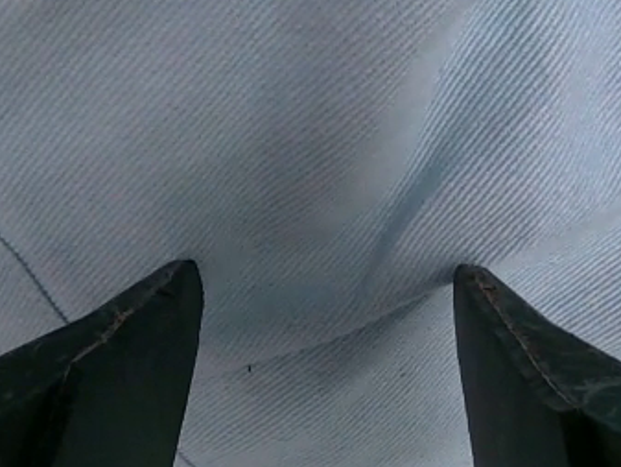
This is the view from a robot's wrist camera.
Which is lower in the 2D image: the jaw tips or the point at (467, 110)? the jaw tips
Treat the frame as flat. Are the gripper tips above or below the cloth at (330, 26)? below
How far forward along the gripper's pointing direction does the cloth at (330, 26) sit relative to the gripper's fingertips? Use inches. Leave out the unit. 1.1
